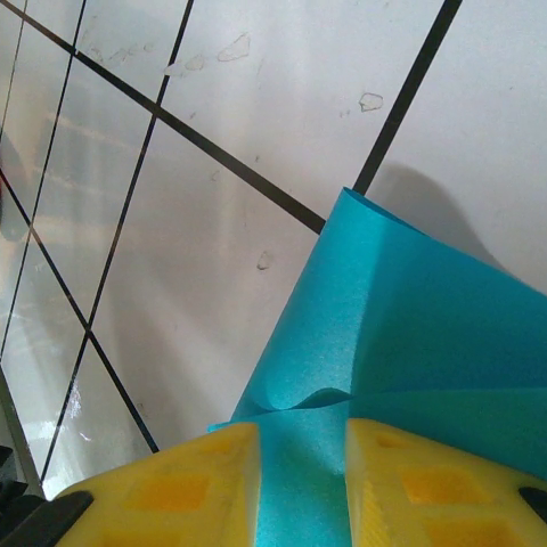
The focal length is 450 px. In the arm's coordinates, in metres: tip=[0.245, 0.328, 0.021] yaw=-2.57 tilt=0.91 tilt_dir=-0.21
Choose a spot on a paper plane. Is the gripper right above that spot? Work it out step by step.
Paper plane: pixel (442, 342)
Spot straight below the gripper: (312, 441)
Gap right in the picture: about 0.029 m
Gap up in the picture: about 0.021 m
Picture right, in the arm's axes = (cos(yaw), sin(yaw)) = (cos(-2.57), sin(-2.57)) = (-0.841, -0.541)
Picture up, in the arm's axes = (-sin(yaw), cos(yaw)) = (0.541, -0.841)
Move = gap right * picture right + gap up * picture up = 0.029 * (-0.841, -0.541) + 0.021 * (0.541, -0.841) = (-0.013, -0.033) m
Goal = tip + move = (0.245, 0.328) + (-0.013, -0.033) = (0.232, 0.295) m
Length of the move = sqrt((-0.013)^2 + (-0.033)^2) = 0.035 m
Lined up (within 0.02 m)? 0.035 >= 0.02, so no
